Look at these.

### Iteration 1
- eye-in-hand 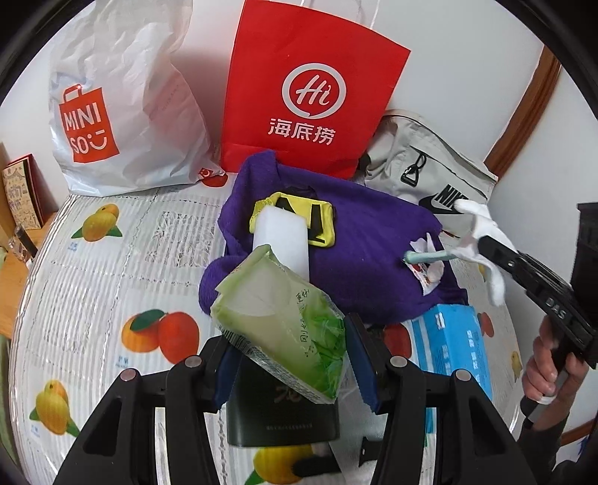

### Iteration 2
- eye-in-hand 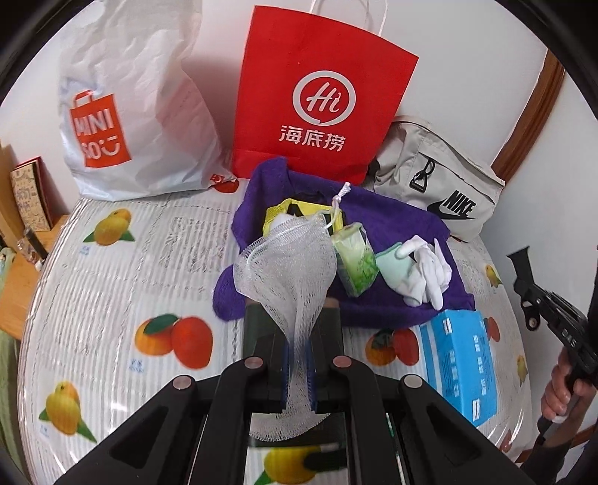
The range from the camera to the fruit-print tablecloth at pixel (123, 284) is 0.205 m.
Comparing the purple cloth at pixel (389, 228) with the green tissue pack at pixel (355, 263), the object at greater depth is the purple cloth.
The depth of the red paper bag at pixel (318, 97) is 0.246 m.
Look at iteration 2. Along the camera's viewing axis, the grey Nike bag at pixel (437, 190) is 0.343 m out.
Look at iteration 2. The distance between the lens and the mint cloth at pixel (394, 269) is 0.299 m.
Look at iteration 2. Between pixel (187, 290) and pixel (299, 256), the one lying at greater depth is pixel (187, 290).
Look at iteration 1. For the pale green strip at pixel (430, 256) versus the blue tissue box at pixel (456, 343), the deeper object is the pale green strip.
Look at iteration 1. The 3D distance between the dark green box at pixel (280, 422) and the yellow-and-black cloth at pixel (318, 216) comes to 0.238 m.
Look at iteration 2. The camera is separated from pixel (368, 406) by 0.050 m.
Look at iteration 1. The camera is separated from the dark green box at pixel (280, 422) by 0.122 m.
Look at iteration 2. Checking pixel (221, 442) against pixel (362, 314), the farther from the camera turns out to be pixel (362, 314).
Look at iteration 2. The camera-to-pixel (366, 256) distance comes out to 0.255 m.
